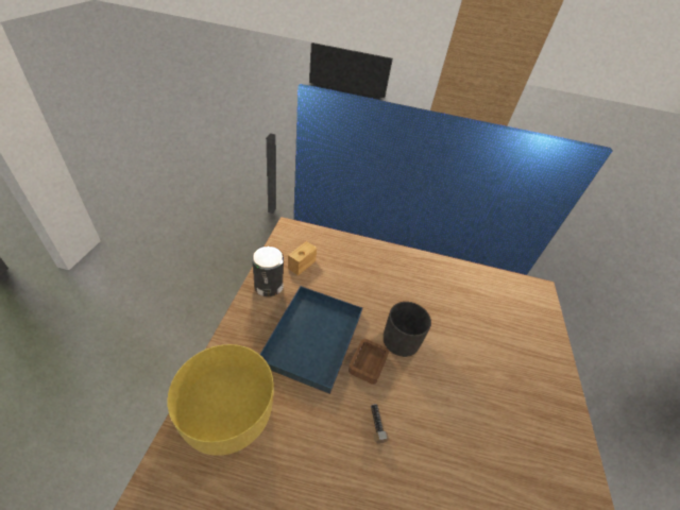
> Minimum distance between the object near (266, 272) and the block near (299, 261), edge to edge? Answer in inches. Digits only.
1.7
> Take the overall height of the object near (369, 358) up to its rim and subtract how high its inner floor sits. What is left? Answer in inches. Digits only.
0.6
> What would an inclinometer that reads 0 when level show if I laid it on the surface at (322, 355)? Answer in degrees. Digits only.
0
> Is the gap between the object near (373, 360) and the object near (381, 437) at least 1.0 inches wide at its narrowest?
yes
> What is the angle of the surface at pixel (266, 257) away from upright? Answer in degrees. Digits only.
90
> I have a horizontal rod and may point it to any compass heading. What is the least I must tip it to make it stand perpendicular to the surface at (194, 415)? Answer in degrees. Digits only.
90
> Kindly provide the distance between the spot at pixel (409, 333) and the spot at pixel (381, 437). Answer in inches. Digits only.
10.7
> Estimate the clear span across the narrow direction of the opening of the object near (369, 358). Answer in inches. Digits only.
2.1
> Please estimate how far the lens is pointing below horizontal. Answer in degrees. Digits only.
44
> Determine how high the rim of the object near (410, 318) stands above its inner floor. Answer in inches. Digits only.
3.4
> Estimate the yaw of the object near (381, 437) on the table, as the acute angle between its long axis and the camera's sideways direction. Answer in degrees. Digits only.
81
